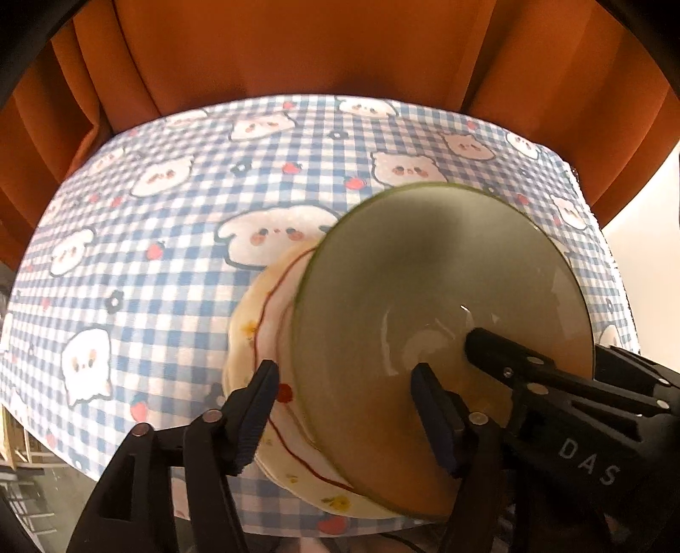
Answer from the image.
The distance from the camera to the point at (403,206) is 9.7 centimetres.
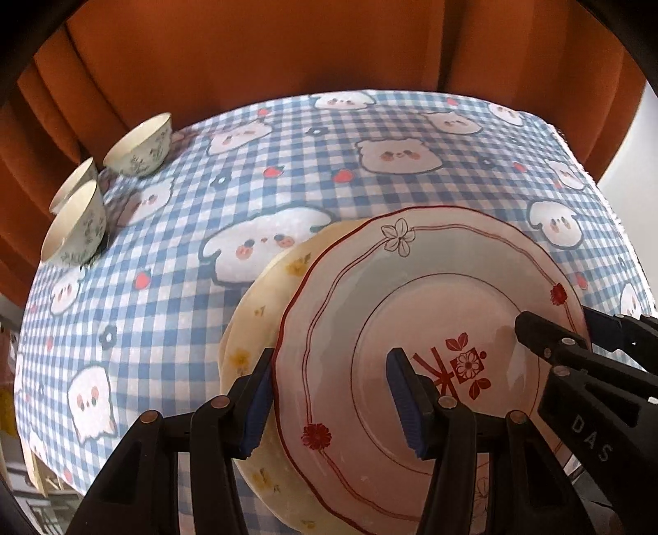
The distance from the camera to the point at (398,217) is 13.3 centimetres.
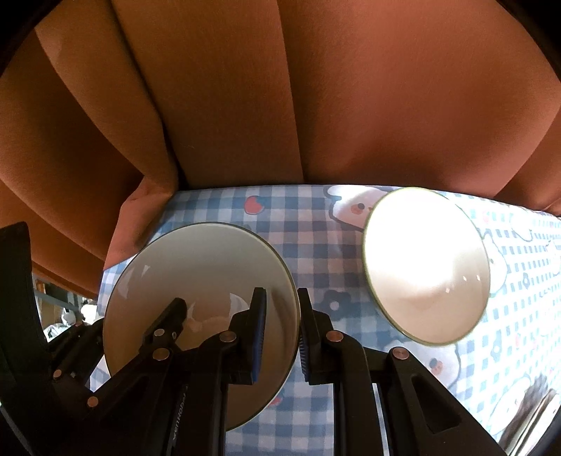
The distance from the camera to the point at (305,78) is 12.7 centimetres.
